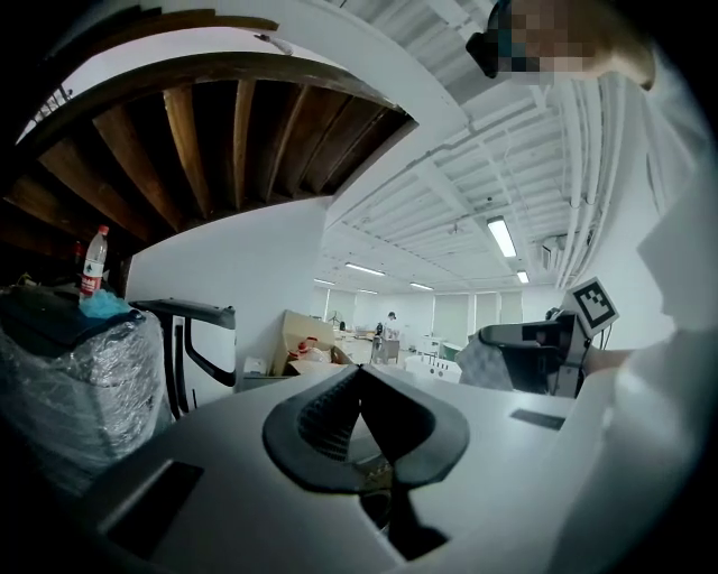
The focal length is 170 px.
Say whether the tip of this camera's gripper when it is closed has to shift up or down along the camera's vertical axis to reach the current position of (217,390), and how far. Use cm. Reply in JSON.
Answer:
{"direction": "down", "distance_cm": 58.7}

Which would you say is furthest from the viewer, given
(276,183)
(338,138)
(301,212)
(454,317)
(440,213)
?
(454,317)

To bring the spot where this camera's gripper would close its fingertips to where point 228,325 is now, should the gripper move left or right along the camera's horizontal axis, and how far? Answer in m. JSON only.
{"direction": "left", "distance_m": 0.828}

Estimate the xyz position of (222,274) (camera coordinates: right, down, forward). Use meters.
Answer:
(-1.154, -0.096, 1.246)

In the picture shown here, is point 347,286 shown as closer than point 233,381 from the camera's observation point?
No

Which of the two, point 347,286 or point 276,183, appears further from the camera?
point 347,286

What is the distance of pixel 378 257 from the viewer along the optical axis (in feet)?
12.775

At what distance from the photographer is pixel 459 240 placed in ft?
8.597

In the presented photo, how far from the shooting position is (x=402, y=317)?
613.7 centimetres

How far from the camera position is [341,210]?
1.924 m

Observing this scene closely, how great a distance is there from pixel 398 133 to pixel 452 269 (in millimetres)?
3930

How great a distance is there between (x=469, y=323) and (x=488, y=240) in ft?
13.383

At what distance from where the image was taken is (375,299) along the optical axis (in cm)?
634.5

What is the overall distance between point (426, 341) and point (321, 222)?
558.0 cm

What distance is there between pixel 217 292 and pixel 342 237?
2050 millimetres

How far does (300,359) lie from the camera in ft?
3.270

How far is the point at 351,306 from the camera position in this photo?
20.532ft

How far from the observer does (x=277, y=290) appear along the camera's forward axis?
1.550 m

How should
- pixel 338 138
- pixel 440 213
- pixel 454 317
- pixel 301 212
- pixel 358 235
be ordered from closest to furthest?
pixel 338 138
pixel 301 212
pixel 440 213
pixel 358 235
pixel 454 317

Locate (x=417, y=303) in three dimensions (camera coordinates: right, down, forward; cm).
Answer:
(223.6, 65.9, 594.8)

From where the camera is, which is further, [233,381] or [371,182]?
[371,182]

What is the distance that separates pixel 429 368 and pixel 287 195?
3.724 metres

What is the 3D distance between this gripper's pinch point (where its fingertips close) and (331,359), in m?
1.515

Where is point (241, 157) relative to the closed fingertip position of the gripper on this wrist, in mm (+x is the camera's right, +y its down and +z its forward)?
(-702, -830, 657)

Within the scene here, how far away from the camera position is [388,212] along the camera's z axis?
2.242 meters

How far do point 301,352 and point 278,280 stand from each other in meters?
0.800

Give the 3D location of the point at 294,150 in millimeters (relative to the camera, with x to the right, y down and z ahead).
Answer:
(-432, -943, 966)
